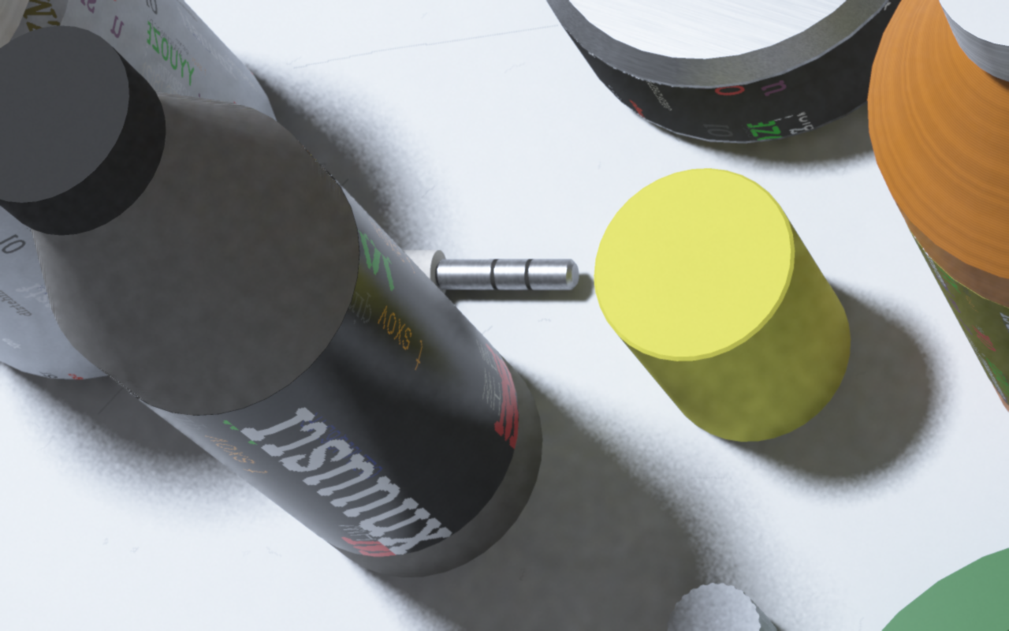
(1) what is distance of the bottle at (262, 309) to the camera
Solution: 18.5 inches
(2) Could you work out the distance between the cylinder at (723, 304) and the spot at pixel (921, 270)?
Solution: 2.3 inches
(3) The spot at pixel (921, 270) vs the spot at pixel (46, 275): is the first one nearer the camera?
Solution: No
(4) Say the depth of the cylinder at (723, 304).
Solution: 20.6 inches
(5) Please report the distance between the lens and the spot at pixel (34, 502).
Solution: 24.1 inches
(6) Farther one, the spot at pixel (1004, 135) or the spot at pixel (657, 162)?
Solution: The spot at pixel (657, 162)
